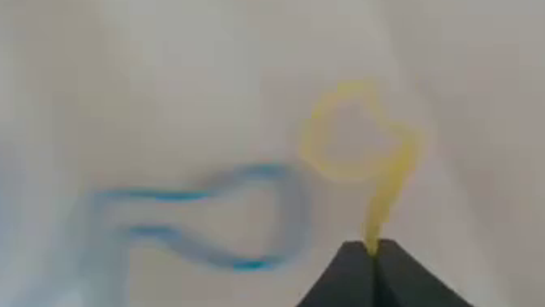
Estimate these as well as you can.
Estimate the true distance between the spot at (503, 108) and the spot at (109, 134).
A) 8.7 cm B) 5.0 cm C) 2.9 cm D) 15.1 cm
D) 15.1 cm
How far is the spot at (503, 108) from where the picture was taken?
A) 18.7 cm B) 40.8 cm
A) 18.7 cm
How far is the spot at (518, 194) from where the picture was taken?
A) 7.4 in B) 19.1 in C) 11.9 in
A) 7.4 in
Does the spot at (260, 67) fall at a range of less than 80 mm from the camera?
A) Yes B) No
B) No
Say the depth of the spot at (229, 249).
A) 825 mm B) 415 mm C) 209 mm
C) 209 mm
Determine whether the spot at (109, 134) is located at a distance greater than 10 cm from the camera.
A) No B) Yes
B) Yes
